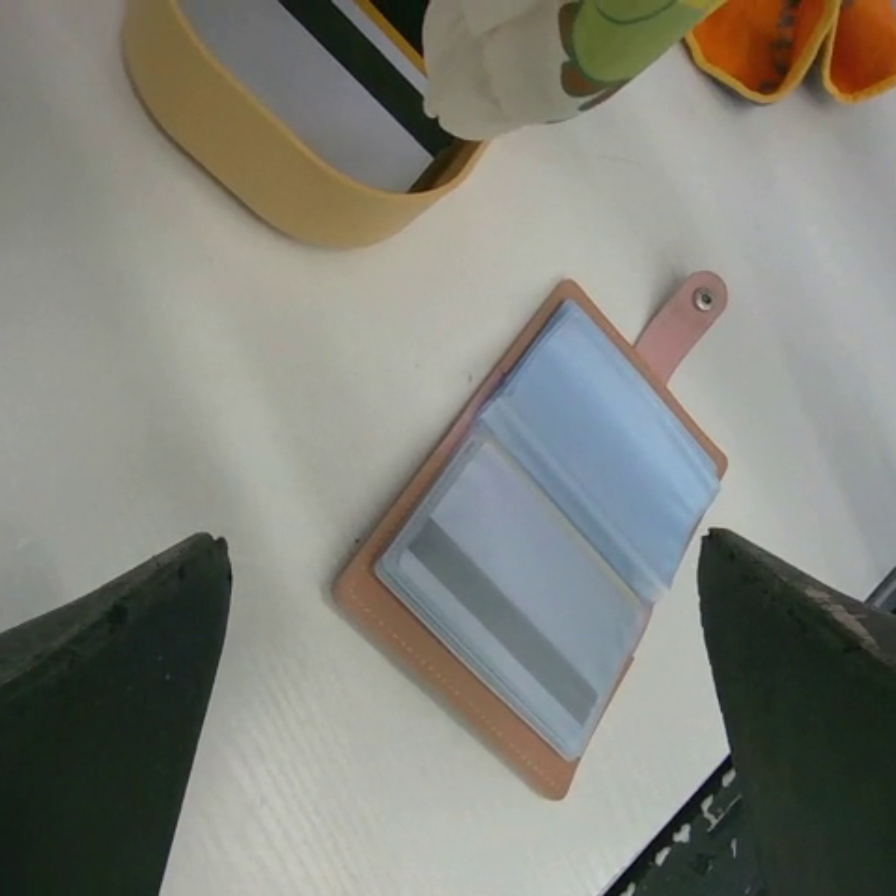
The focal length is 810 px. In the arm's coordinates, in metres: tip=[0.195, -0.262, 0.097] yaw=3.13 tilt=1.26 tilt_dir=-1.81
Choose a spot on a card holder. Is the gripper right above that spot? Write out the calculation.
Card holder: pixel (506, 579)
Where the gripper would land: (278, 602)
Error right in the picture: about 0.072 m
Error up in the picture: about 0.011 m
Picture right, in the arm's axes = (cos(yaw), sin(yaw)) = (cos(3.13), sin(3.13)) = (-1.000, 0.012)
Picture up, in the arm's axes = (-sin(yaw), cos(yaw)) = (-0.012, -1.000)
Move = error right * picture right + error up * picture up = 0.072 * (-1.000, 0.012) + 0.011 * (-0.012, -1.000) = (-0.072, -0.010) m
Goal = tip + move = (0.195, -0.262) + (-0.072, -0.010) = (0.123, -0.272) m
Length of the move = sqrt((-0.072)^2 + (-0.010)^2) = 0.073 m
Lined up (within 0.02 m)? 0.073 >= 0.02, so no
